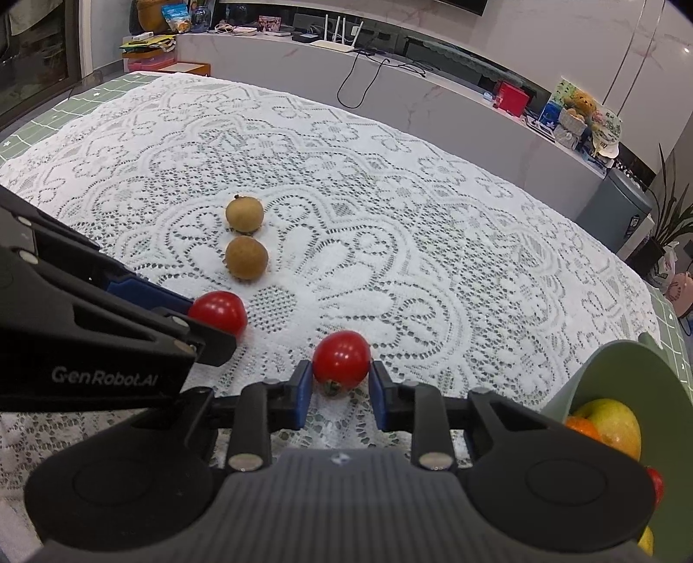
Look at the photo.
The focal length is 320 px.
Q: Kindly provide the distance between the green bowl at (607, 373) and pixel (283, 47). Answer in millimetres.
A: approximately 1680 mm
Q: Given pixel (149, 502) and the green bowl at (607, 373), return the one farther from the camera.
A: the green bowl at (607, 373)
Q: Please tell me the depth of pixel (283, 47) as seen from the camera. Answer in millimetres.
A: approximately 1212 mm
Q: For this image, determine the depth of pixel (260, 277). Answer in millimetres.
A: approximately 203 mm
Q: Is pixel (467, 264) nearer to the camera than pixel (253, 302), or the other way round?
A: pixel (253, 302)
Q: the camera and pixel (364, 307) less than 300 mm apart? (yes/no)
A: yes
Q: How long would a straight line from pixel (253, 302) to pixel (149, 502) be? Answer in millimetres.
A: approximately 156 mm
